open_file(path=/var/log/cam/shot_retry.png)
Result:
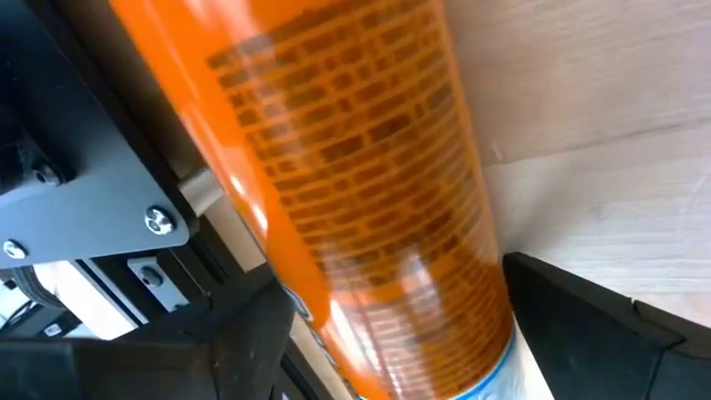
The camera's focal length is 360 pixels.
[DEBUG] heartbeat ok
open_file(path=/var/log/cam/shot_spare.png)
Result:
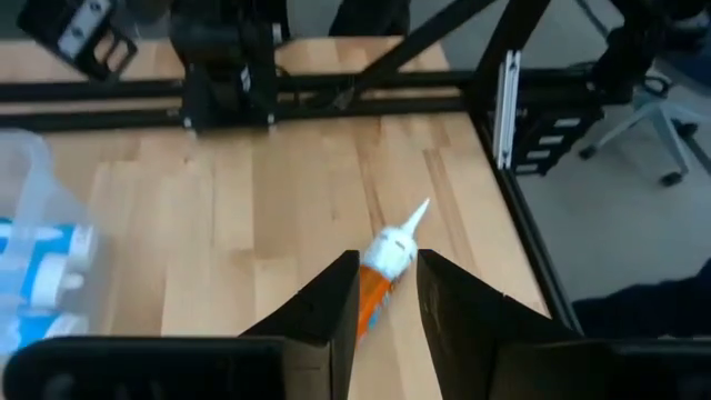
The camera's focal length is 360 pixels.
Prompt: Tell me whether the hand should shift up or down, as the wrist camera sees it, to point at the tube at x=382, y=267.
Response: Down.

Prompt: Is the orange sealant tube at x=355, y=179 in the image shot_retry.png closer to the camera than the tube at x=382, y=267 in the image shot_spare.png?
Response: Yes.

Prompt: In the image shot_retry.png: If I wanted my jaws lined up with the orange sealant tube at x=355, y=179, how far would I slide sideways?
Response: Left by 1.0 cm.

